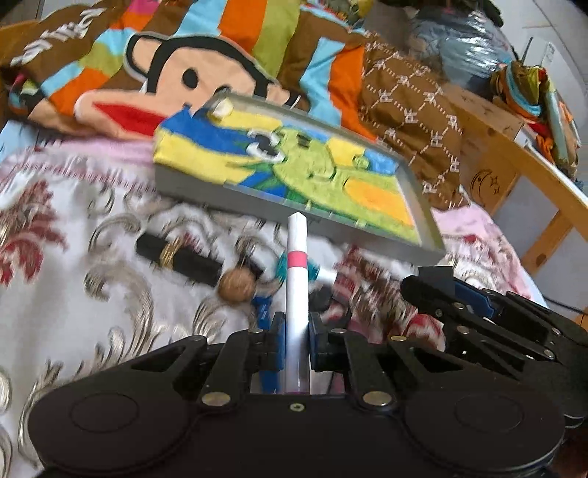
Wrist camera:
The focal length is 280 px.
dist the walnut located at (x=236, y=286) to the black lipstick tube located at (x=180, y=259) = 53mm
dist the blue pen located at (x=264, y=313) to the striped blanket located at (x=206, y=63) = 449mm
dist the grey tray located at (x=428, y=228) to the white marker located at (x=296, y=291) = 289mm
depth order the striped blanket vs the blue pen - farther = The striped blanket
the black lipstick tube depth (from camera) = 213mm
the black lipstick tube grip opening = 22mm
